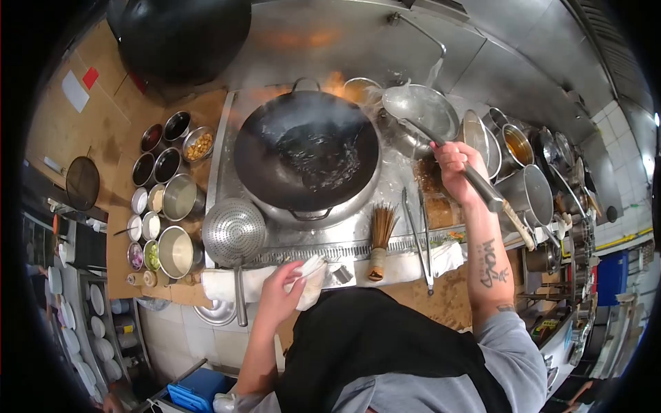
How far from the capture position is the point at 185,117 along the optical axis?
0.683m

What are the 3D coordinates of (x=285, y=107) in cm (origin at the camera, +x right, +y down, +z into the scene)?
(-20.6, -32.8, 64.8)

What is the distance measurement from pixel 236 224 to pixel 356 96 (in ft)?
2.210

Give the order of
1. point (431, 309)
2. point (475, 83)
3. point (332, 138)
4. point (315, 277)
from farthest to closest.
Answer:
point (431, 309) > point (475, 83) > point (332, 138) > point (315, 277)

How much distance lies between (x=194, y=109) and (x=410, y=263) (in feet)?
3.824

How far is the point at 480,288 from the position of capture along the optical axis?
31.4 cm

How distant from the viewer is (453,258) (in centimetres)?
71.5

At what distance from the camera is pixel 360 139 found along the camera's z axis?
678mm

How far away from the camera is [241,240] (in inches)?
26.70

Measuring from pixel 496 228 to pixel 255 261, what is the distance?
730 millimetres

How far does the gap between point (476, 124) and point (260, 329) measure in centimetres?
92.1

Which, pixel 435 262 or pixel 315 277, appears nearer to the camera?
pixel 315 277

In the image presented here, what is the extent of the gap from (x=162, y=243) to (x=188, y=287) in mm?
187

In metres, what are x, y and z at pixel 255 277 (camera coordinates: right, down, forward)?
(-0.287, 0.235, 0.600)

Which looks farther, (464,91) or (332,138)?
(464,91)

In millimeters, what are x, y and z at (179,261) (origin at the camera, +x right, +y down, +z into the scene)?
(-599, 208, 565)

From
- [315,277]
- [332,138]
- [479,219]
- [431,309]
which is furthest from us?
[431,309]

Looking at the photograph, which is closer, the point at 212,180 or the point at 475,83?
the point at 212,180

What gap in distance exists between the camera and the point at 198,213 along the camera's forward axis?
61.6 centimetres

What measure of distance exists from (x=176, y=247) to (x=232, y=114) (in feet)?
1.993

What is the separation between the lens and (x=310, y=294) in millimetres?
572

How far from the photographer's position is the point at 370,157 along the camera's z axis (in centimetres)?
63.7

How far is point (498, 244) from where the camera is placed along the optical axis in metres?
0.304
